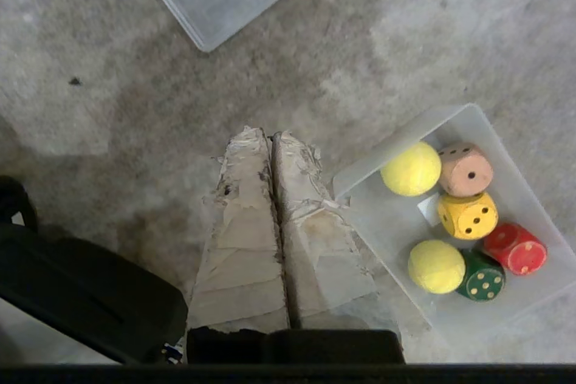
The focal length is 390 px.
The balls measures 6.2 cm across.
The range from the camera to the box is 46.0 cm.
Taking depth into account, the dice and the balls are 9.3 cm apart.
